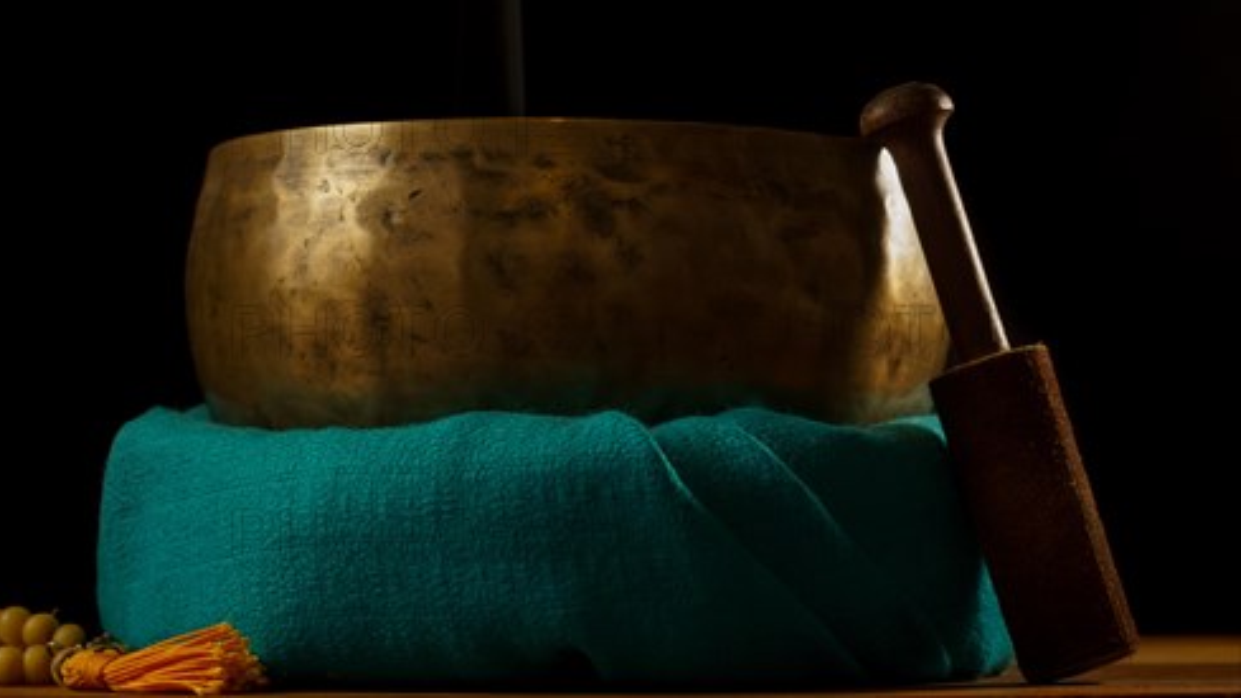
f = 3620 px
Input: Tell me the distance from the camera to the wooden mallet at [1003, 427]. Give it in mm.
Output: 1095mm.
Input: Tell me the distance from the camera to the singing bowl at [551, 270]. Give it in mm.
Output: 1108mm.
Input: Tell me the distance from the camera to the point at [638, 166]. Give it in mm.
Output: 1120mm.
